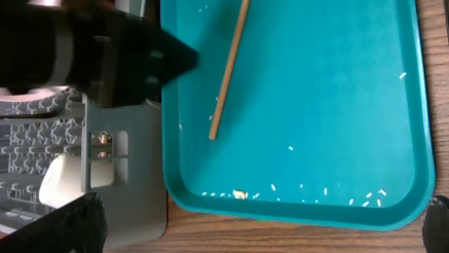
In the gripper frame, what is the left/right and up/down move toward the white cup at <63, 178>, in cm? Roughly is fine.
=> left by 22cm, down by 17cm
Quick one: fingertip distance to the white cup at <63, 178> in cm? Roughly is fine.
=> about 35cm
